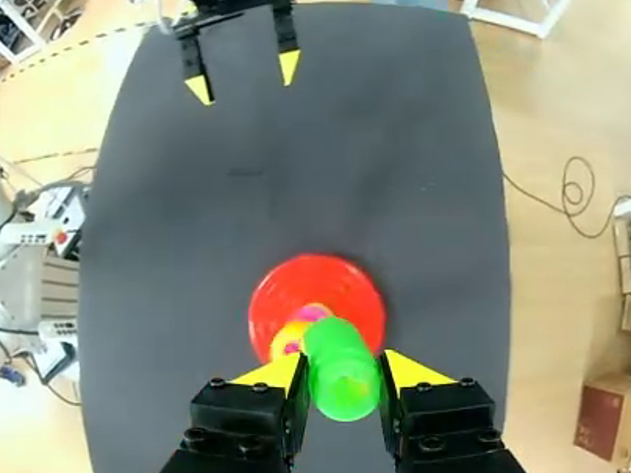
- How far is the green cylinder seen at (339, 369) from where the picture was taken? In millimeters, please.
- ~107 millimeters
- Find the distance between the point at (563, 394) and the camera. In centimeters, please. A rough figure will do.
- ~98 centimeters
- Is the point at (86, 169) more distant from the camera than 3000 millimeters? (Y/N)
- N
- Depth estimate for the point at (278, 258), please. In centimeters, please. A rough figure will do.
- ~44 centimeters
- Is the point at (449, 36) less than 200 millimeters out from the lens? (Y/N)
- N
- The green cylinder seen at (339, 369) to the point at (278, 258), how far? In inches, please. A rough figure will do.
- ~13 inches
